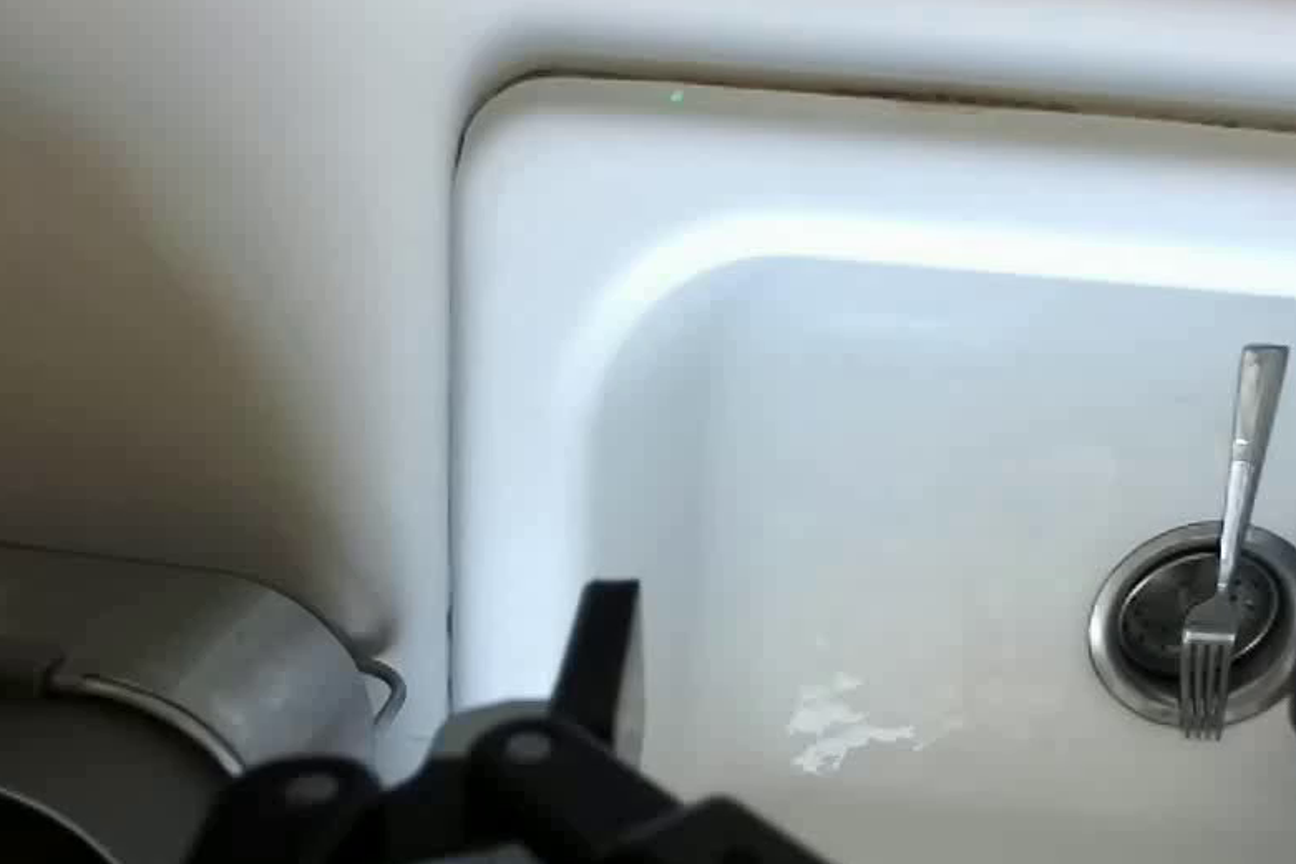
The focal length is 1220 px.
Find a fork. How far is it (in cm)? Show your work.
Position in the image: (1212, 619)
Edge pixels: (1192, 736), (1260, 346)
Apparent size = √((1260 − 1192)² + (736 − 346)²) = 396 px
Real size ≈ 19.7 cm
Distance = focal length × real size / apparent size = 1220 × 19.7 / 396 = 60.7 cm
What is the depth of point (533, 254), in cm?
35.6
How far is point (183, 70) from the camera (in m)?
0.357
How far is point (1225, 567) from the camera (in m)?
0.583
